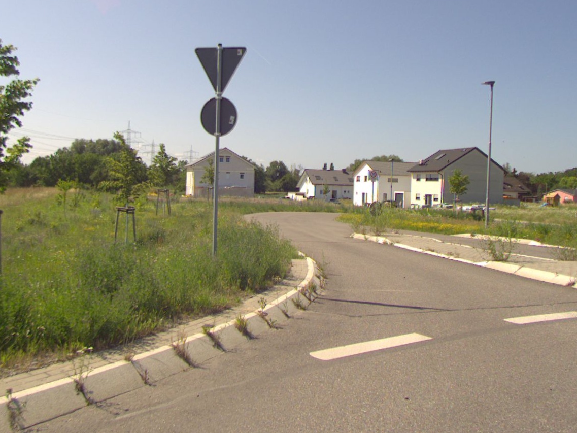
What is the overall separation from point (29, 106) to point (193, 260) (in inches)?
140

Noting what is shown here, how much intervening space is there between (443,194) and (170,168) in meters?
50.5

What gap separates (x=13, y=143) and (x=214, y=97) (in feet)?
12.1

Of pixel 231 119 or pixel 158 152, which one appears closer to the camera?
pixel 231 119

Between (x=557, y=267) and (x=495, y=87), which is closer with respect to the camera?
(x=557, y=267)

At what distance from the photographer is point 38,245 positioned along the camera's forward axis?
54.8 feet

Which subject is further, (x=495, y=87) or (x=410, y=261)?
(x=495, y=87)

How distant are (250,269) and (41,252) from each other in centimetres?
1270

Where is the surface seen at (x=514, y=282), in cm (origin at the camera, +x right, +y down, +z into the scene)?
(402, 112, 944)

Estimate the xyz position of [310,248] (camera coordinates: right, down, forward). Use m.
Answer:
(0.58, 0.84, 13.76)

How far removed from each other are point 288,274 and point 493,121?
18099mm

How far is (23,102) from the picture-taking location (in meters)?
7.35

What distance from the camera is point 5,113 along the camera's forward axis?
24.7 ft

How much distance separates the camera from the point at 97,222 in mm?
26821

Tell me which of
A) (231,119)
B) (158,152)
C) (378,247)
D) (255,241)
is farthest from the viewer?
(158,152)

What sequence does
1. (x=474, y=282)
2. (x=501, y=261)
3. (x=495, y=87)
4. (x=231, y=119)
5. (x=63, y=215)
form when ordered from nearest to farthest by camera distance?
(x=231, y=119)
(x=474, y=282)
(x=501, y=261)
(x=495, y=87)
(x=63, y=215)

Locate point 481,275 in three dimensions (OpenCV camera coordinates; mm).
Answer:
(3681, 1086, 10090)

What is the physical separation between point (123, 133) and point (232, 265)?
12879mm

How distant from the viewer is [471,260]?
12.4 meters

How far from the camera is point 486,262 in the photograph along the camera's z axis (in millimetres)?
11973

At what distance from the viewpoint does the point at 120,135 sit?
705 inches

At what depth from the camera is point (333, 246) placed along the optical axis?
1446 cm

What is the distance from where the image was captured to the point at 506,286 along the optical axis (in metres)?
8.94
